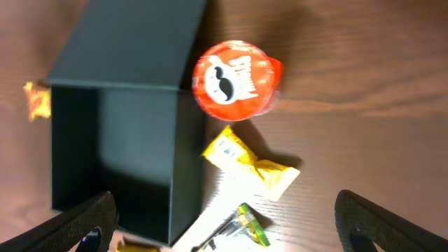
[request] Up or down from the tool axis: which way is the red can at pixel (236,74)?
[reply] up
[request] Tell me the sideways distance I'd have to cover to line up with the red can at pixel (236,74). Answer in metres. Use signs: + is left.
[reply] -0.012
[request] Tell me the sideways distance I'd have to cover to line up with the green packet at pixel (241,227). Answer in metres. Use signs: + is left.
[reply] -0.025
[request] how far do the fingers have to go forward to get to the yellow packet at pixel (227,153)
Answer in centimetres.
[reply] 16.8
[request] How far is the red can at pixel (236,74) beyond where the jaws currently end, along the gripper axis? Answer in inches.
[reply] 5.0
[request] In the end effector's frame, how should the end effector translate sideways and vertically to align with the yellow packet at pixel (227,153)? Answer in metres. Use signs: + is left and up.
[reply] [-0.006, -0.077]
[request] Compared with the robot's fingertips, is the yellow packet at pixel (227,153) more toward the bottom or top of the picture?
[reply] Top
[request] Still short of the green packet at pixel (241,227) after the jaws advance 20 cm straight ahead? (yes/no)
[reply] No
